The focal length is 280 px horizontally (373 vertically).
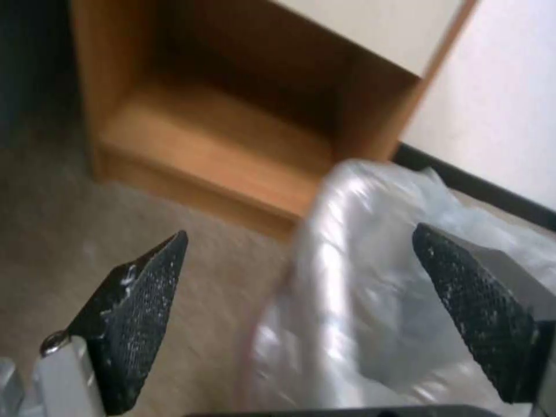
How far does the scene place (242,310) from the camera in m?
0.428

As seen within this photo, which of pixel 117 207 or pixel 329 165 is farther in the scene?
pixel 329 165

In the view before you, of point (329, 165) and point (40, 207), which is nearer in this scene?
point (40, 207)

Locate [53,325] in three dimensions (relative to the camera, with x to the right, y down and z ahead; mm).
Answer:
(-270, 102, 336)

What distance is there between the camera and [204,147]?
0.474 meters

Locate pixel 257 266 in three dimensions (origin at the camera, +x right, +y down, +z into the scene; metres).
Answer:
(-0.034, 0.068, 0.473)

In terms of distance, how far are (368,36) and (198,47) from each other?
16.79 inches

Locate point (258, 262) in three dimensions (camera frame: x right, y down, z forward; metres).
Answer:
(-0.033, 0.063, 0.478)

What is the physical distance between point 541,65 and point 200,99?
0.713 meters

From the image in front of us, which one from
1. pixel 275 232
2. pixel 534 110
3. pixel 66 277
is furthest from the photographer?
pixel 534 110

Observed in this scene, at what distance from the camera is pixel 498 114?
2.171 feet

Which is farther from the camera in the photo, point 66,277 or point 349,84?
point 349,84

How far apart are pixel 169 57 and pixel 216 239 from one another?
0.986ft

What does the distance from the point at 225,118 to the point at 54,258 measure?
1.019 feet

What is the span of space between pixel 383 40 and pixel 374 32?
0.013 m

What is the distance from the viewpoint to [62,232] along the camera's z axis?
1.283 ft

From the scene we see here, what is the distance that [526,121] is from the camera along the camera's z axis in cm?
66.5

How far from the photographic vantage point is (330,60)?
61.2 centimetres

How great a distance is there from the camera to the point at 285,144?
551 mm

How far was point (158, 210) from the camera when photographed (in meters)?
0.457

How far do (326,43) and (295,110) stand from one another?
12.2 centimetres

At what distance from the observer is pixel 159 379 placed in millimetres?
347

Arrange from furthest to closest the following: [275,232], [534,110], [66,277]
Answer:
[534,110] > [275,232] > [66,277]
